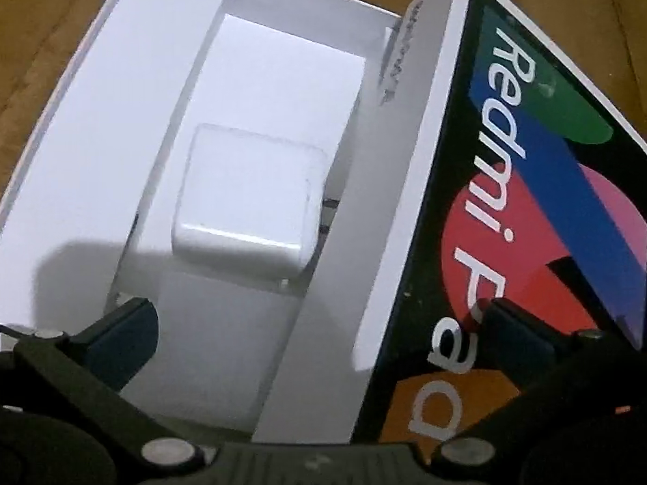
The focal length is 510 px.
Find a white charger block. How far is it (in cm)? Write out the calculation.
Location: (266, 232)
Endpoints: (180, 190), (319, 219)
Size in the image = √((319 − 180)² + (219 − 190)²) = 142 px
Physical size ≈ 5.3 cm
Distance from the camera = focal length × physical size / size in the image = 510 × 5.3 / 142 = 19.0 cm
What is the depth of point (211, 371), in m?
0.186
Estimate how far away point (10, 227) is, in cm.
15.8
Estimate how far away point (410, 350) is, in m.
0.137
